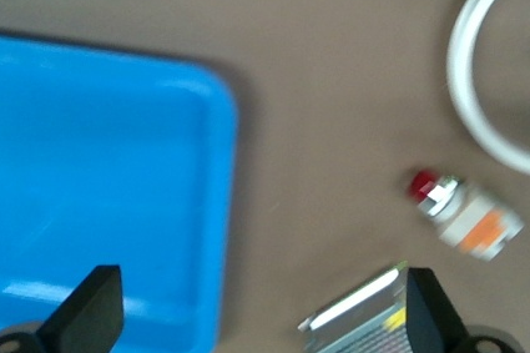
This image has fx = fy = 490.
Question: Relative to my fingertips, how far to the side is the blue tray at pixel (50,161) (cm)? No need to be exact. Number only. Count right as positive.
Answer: -18

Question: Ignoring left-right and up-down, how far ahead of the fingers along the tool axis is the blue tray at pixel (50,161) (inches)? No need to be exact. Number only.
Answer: 9

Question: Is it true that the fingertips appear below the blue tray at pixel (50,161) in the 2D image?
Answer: yes

